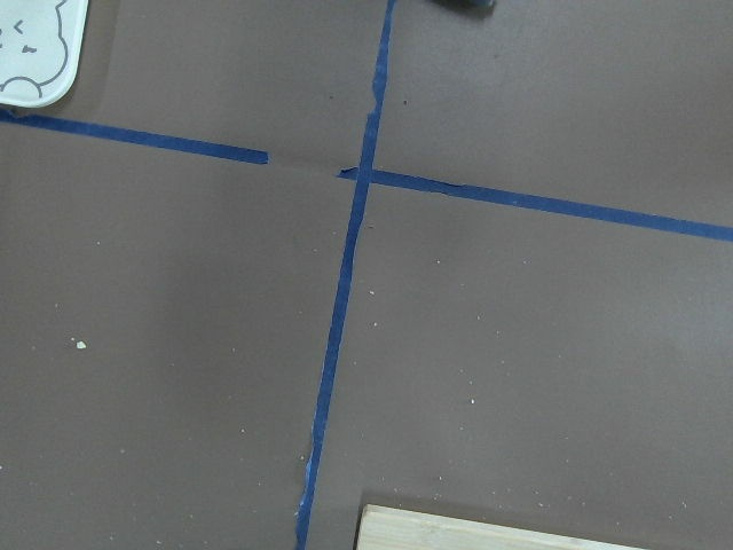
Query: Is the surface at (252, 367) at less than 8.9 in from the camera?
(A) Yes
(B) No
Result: B
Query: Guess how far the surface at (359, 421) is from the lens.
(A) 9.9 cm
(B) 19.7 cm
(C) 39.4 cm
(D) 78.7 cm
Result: C
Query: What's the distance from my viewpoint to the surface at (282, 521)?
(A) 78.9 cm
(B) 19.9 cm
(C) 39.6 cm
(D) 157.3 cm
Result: C
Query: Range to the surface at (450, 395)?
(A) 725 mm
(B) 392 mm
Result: B
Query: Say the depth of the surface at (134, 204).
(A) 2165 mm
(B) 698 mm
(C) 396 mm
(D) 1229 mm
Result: C
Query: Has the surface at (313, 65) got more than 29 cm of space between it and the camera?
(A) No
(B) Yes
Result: B
